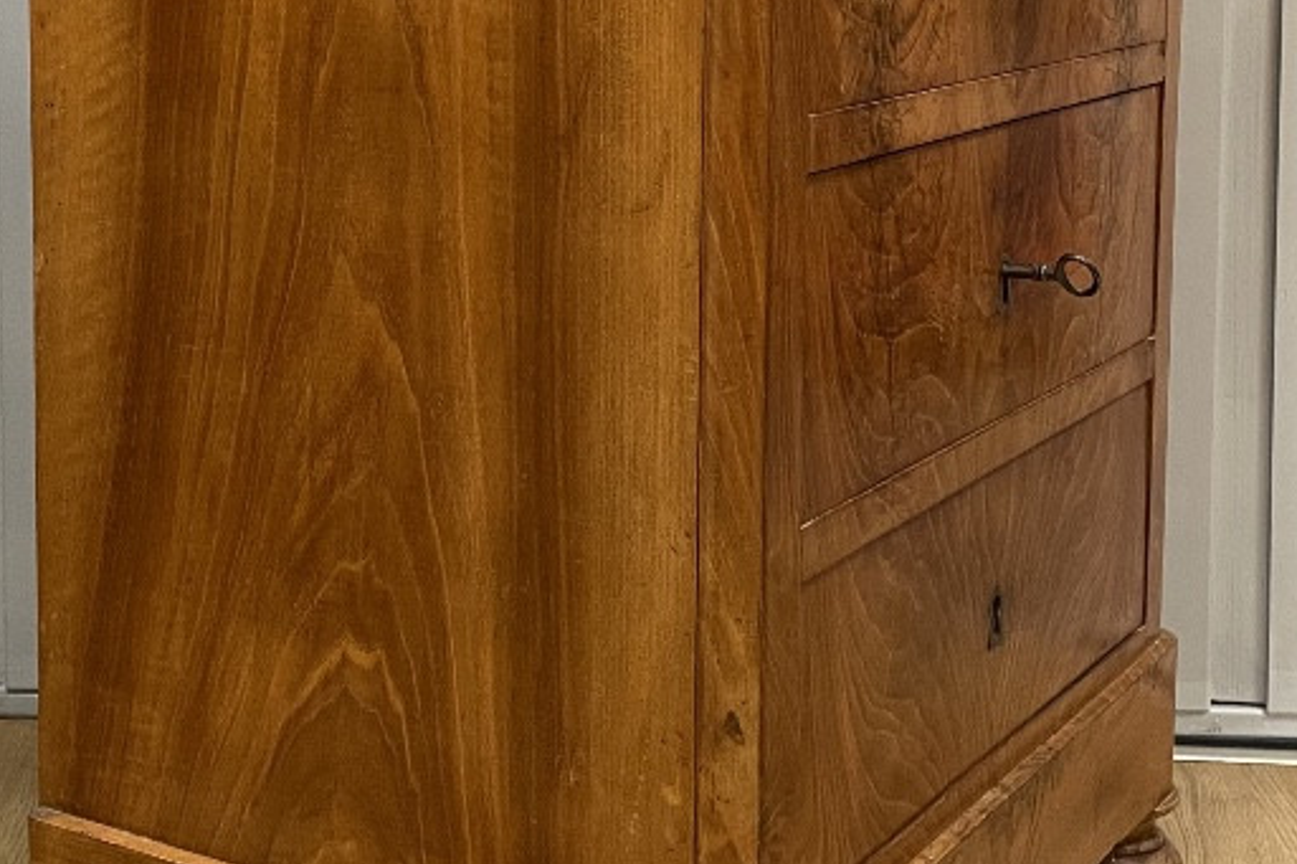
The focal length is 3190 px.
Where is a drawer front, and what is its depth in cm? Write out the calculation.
Location: (948, 644)
Opposite edges: (773, 862), (1143, 388)
Size in the image = sqrt((1143 - 773)^2 + (862 - 388)^2) = 601 px
Actual size ≈ 25.3 cm
Distance = focal length * actual size / size in the image = 3190 * 25.3 / 601 = 134.3 cm
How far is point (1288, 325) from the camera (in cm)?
183.7
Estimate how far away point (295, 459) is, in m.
1.274
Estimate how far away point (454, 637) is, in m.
1.238
